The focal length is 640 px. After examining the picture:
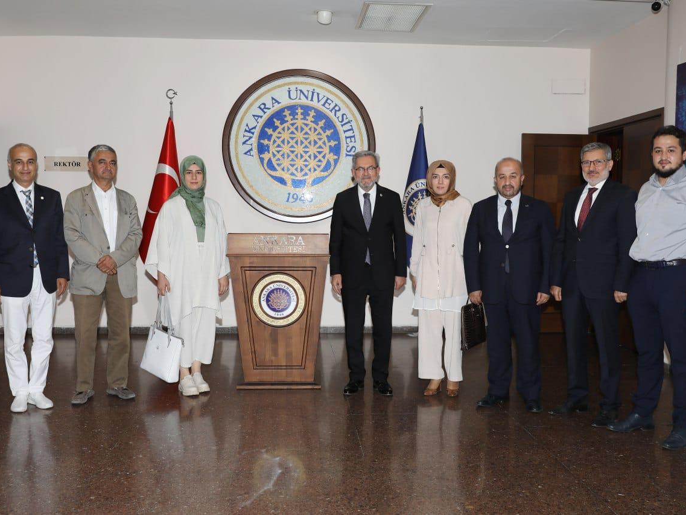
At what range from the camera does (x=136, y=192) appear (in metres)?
6.69

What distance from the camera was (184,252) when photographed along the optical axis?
4.36m

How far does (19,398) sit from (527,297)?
3252 mm

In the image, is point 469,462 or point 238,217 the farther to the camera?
point 238,217

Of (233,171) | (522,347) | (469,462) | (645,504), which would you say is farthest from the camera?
(233,171)

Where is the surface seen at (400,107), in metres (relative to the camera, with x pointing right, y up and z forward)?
(0.61, 1.60, 6.77)

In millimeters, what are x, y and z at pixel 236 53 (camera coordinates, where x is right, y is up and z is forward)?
(-1105, 2123, 6658)

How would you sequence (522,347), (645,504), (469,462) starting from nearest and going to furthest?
(645,504) < (469,462) < (522,347)

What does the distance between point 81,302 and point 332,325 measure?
3.12 m

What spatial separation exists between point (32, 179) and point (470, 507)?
3.30 metres

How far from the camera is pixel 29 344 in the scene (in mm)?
6288

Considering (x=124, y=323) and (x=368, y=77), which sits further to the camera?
(x=368, y=77)

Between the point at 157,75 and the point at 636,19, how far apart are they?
470cm

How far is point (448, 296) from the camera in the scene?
421cm

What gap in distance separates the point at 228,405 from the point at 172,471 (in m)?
1.11

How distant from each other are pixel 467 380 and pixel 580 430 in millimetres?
1279

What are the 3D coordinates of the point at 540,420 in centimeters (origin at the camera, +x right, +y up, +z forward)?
(120, -99, 387)

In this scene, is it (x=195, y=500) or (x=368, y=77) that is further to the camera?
(x=368, y=77)

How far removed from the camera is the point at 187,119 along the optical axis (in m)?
6.66

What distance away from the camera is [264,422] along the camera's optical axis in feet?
12.6

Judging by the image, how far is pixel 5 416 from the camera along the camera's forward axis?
13.0ft

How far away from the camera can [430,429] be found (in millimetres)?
3702

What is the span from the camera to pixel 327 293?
22.4ft
